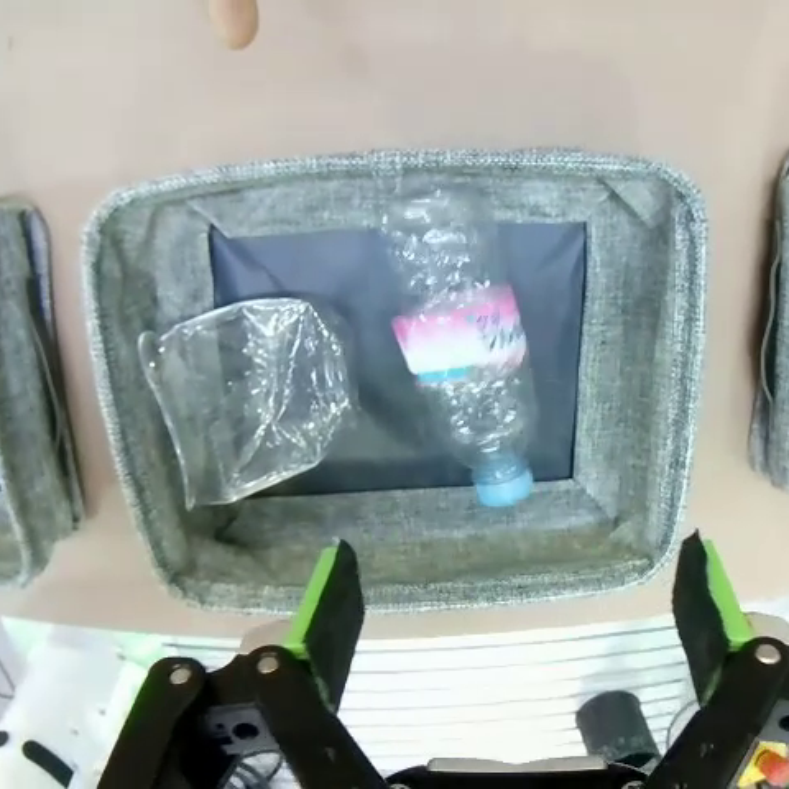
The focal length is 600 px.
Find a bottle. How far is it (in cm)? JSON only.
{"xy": [461, 332], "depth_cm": 27.9}
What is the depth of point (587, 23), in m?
0.282
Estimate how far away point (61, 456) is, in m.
0.311
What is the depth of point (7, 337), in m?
0.250
